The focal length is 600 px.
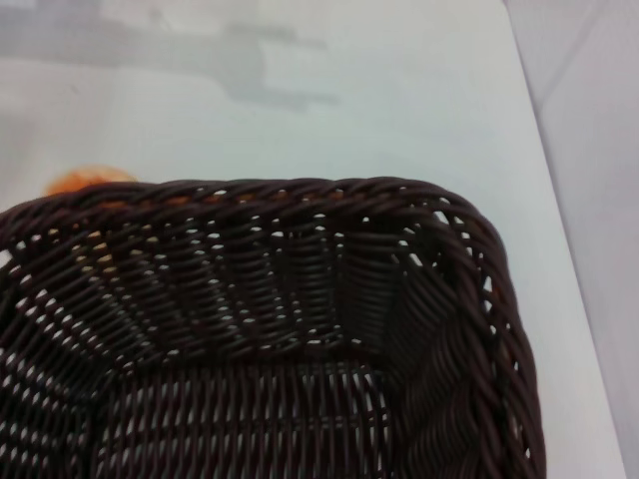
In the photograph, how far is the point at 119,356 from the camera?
0.36 m

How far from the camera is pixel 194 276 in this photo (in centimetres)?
31.6

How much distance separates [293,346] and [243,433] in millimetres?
58

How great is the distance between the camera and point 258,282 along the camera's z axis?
0.32 m

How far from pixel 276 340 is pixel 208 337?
0.134 feet

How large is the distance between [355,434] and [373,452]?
1.4 centimetres

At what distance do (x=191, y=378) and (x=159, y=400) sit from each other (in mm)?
22

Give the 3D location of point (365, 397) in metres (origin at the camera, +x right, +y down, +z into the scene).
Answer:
(0.024, 0.095, 0.368)

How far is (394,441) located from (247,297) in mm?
119

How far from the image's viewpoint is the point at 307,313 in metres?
0.35

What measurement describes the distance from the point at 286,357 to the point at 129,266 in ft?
0.39

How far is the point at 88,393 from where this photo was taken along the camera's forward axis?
0.35 m

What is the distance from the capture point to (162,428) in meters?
0.35

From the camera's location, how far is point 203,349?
367 mm

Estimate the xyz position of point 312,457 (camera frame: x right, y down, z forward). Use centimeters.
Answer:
(-0.8, 12.4, 34.7)

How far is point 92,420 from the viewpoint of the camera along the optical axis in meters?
0.35

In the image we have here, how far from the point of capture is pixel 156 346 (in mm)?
363

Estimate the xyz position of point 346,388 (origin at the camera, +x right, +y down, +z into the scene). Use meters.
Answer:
(0.013, 0.090, 0.370)
